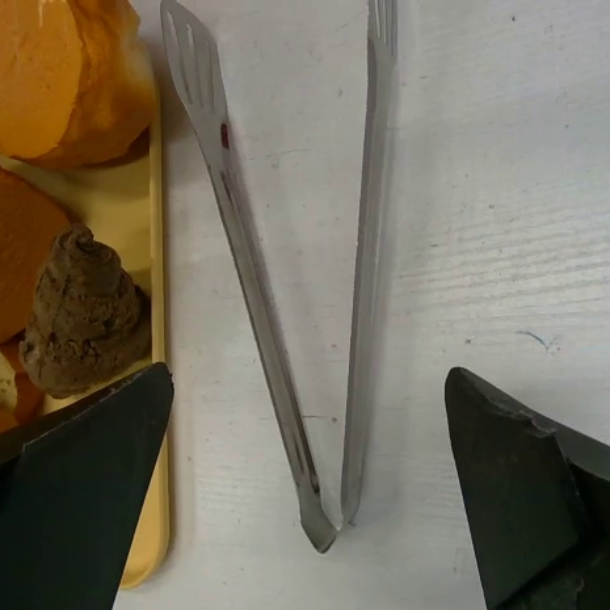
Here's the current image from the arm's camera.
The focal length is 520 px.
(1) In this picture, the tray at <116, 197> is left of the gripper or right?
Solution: left
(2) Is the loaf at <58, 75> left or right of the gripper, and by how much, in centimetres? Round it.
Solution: 11 cm left
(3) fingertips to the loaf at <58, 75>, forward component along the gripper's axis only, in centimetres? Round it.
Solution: 14 cm
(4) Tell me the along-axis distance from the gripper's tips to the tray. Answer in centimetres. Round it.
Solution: 17 cm
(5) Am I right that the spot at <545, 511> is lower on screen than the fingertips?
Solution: yes
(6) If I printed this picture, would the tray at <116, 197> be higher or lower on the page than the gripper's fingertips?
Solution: higher
